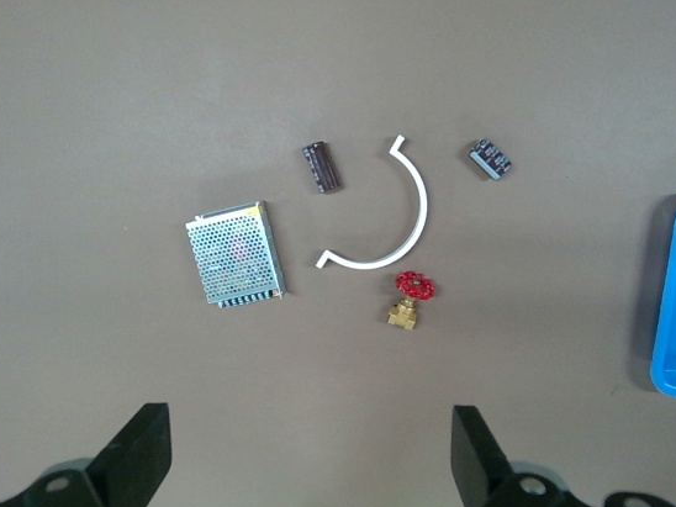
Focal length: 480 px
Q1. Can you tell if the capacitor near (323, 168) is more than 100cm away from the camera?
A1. No.

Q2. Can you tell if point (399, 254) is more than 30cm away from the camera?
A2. Yes.

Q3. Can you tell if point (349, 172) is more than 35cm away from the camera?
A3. Yes.

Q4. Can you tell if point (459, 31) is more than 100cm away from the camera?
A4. No.

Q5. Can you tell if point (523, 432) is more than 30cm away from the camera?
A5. Yes.

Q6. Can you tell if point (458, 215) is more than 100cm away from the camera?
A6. No.

